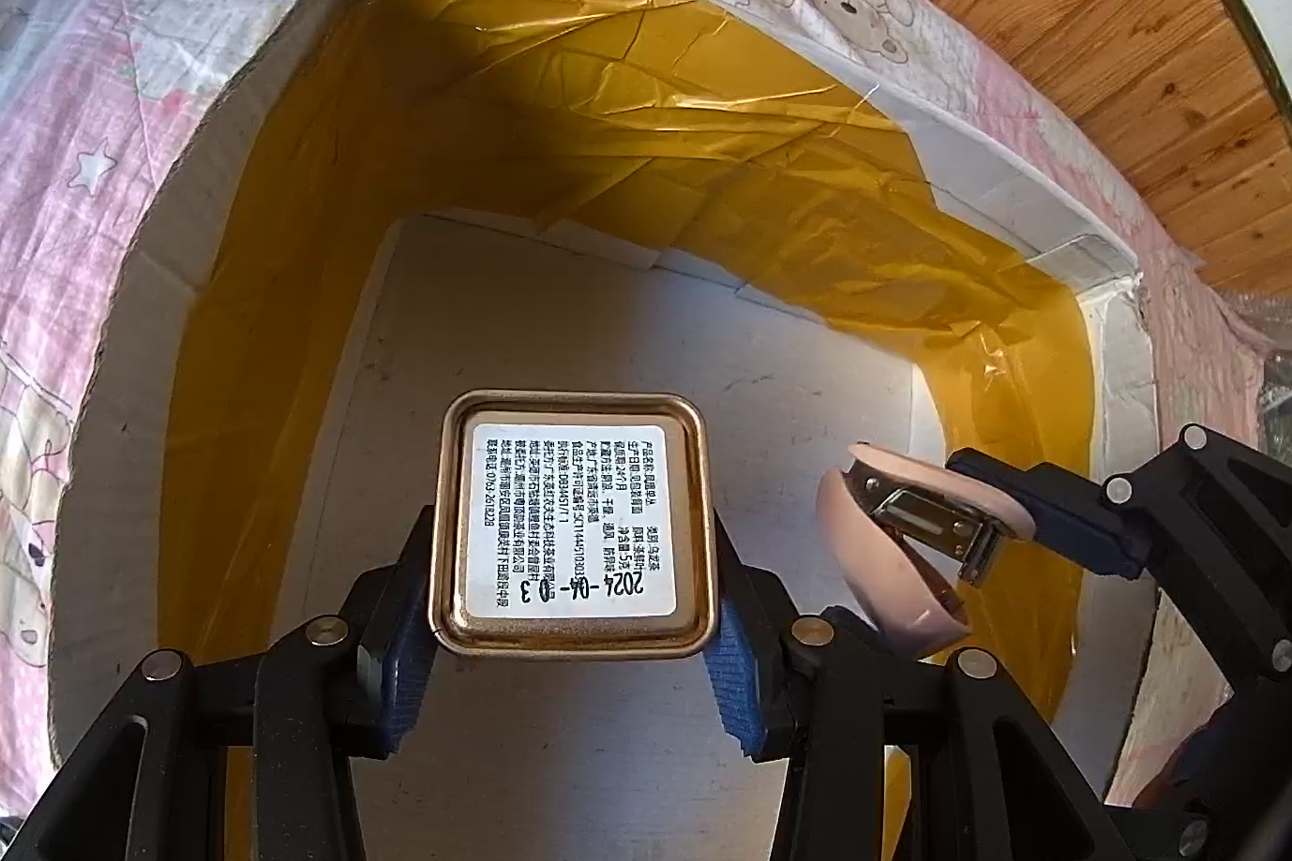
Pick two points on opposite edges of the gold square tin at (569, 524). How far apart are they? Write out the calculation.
Real span ≈ 4.5 cm
Edges: (434, 522), (712, 528)
Span in pixels = √((712 - 434)² + (528 - 522)²) = 278 px
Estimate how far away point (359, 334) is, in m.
0.182
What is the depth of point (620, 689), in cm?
17.4
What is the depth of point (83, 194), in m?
0.166
